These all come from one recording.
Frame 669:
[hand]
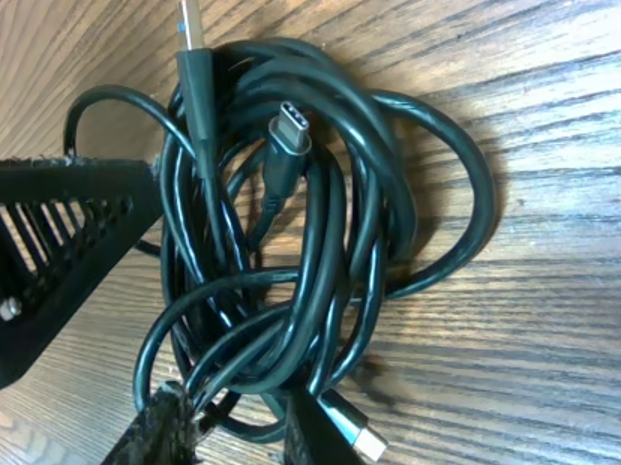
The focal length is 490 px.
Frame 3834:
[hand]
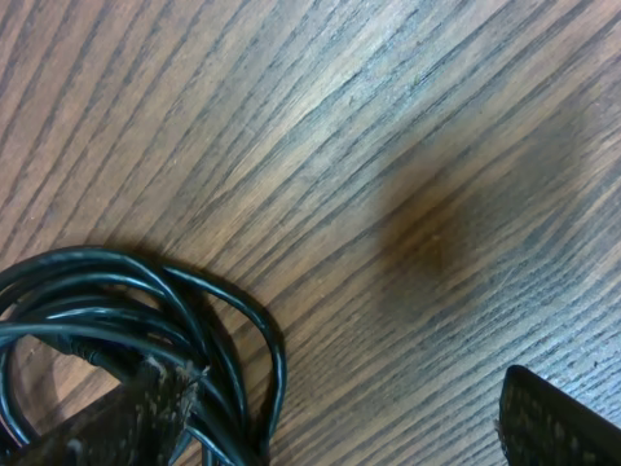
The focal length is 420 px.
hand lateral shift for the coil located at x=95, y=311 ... 7.7 cm to the left.
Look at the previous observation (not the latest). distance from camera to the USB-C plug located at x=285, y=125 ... 11.9 cm.
